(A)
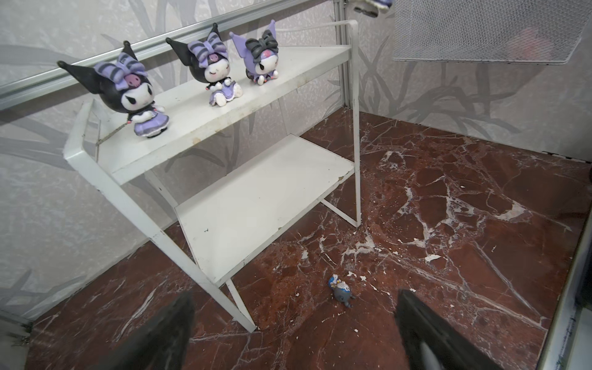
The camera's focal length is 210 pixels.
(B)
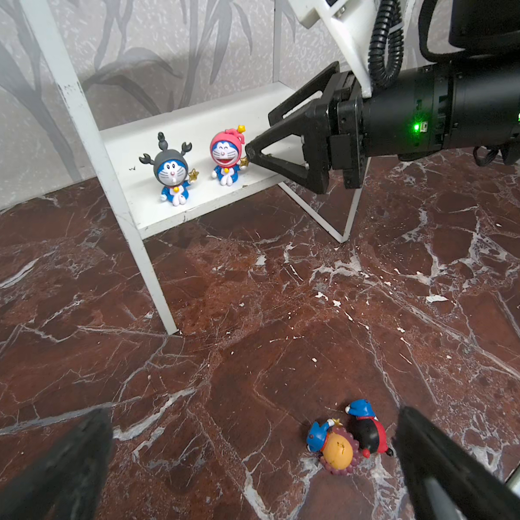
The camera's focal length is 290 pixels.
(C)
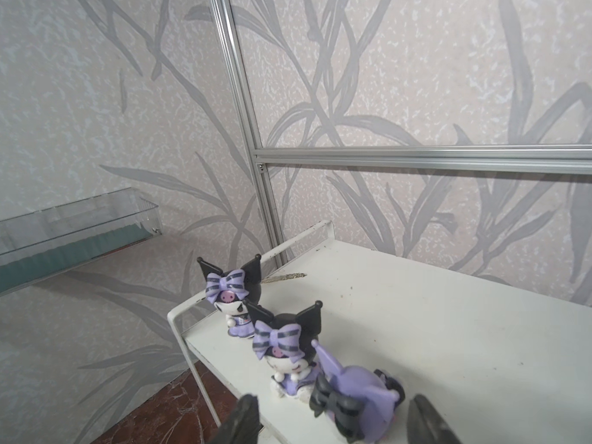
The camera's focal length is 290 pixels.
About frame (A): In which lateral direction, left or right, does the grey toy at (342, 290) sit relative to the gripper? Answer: right
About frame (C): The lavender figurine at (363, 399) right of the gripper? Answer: Yes
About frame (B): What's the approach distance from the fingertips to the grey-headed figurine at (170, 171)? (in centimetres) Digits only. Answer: 18.9
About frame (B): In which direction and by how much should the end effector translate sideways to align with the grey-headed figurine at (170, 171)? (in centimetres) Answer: left: 6.6
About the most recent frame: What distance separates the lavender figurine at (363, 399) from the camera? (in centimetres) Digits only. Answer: 13.6
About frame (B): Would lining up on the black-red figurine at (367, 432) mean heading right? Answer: Yes
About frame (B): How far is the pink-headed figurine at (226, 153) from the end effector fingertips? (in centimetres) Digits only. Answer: 22.3
